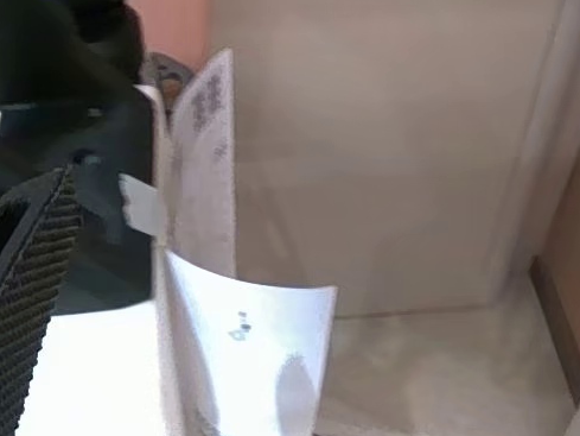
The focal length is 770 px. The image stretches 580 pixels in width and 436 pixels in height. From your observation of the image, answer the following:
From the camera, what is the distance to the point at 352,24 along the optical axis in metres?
0.825

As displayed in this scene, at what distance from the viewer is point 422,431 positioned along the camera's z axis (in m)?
1.058

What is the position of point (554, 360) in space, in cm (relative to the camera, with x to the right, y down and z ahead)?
(38.3, 20.7, 109.8)

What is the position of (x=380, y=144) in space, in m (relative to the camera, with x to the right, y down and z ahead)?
(0.110, -0.091, 0.950)

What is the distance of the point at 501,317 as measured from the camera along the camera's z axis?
1.166 meters

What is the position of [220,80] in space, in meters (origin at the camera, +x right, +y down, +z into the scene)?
(-0.033, -0.063, 0.356)

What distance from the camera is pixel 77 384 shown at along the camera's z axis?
217 mm

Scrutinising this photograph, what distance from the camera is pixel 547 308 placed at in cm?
115.9

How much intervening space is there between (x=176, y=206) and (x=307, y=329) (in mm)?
92

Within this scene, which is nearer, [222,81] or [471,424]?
[222,81]

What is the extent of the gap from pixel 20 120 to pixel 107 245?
2.58 inches

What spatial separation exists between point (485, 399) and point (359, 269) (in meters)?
0.257

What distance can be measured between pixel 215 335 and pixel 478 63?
0.715 metres

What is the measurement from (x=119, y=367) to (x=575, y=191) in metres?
0.936

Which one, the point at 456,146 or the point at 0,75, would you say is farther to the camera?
the point at 456,146

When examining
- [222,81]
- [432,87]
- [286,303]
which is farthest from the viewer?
[432,87]

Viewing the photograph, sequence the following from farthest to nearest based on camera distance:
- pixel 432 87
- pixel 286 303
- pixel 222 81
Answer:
pixel 432 87
pixel 222 81
pixel 286 303

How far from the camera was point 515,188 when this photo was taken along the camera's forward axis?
3.413 ft

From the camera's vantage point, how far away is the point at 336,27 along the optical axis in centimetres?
82.4

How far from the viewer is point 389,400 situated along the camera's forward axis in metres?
1.101

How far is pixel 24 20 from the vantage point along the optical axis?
9.59 inches

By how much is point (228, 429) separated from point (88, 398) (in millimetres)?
64
